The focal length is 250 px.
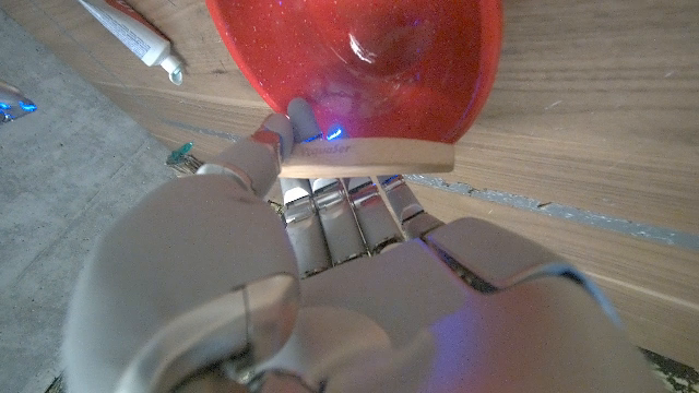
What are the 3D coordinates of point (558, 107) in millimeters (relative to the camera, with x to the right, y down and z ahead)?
(131, -53, 150)

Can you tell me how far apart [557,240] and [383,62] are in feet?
0.78

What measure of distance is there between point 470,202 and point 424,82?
0.500 ft

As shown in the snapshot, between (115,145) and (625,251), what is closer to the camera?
(625,251)

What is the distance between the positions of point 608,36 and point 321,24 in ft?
0.52

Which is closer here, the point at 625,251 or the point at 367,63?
the point at 367,63

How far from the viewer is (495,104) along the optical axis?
16.7 centimetres

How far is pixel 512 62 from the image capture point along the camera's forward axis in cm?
14.2

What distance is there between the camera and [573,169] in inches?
7.00

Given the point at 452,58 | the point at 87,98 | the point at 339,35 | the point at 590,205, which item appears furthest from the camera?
the point at 87,98

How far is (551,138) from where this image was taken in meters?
0.17

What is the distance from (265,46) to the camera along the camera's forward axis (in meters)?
0.17

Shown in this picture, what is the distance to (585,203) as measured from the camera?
0.20 metres

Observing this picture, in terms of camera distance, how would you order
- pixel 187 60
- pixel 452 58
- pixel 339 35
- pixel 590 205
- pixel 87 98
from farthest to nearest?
pixel 87 98
pixel 187 60
pixel 590 205
pixel 339 35
pixel 452 58

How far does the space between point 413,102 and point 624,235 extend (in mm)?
207

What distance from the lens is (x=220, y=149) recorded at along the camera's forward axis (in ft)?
1.79

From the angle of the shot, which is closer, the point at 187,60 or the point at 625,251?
the point at 625,251

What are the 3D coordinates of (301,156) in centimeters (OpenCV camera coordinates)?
(-2.1, -2.1, 12.2)

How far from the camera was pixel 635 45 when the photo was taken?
0.11 metres

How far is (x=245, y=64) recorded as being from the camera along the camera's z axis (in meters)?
0.17

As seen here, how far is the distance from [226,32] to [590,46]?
0.658ft

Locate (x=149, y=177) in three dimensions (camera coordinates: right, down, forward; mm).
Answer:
(-622, -73, 781)

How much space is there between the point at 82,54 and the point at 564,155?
77.3 cm
